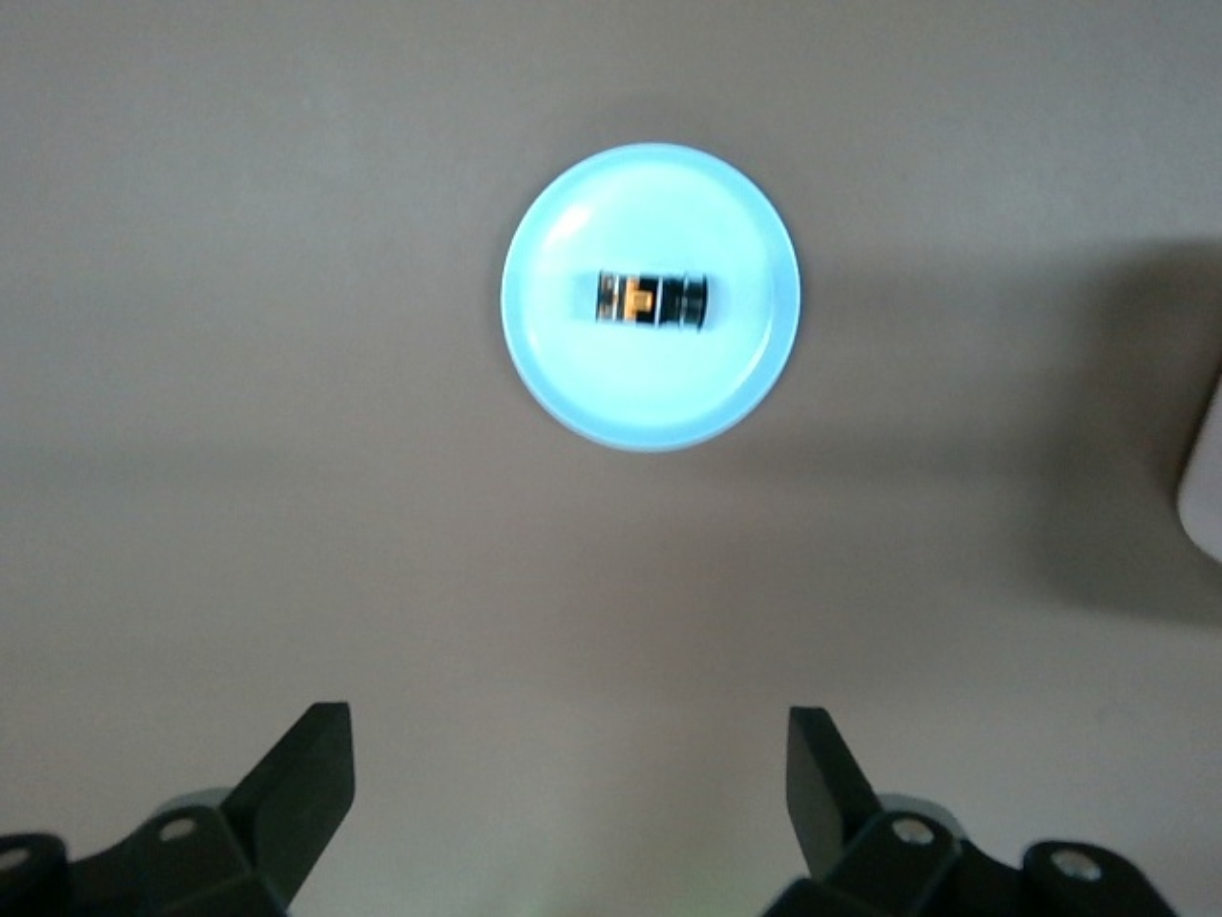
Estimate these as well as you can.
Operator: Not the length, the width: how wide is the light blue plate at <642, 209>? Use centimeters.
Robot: Something like 18.5 centimeters.
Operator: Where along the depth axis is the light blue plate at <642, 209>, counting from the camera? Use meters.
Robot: Depth: 0.453 meters.
